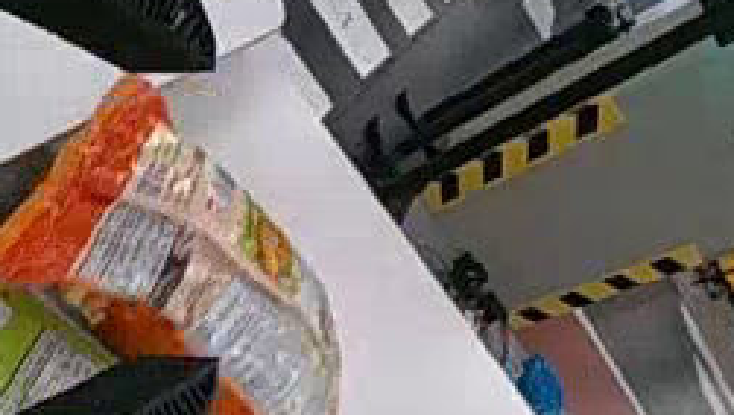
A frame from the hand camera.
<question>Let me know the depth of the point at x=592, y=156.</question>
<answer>about 2157 millimetres</answer>
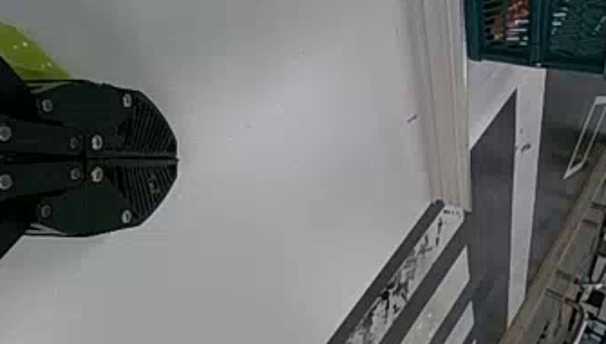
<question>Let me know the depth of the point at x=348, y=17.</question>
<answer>about 279 millimetres</answer>
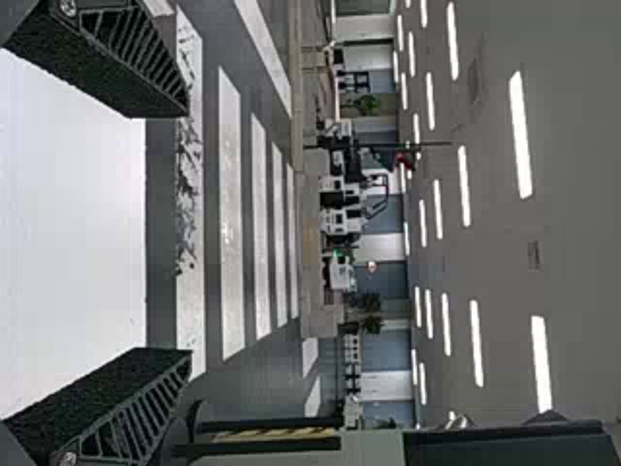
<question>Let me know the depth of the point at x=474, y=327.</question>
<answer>about 6162 millimetres</answer>
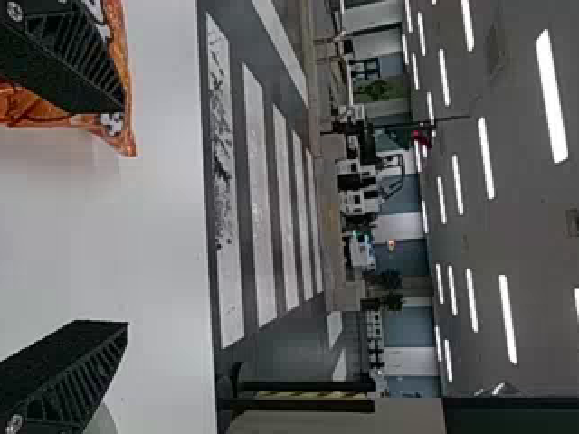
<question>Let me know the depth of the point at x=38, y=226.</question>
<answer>about 310 millimetres</answer>
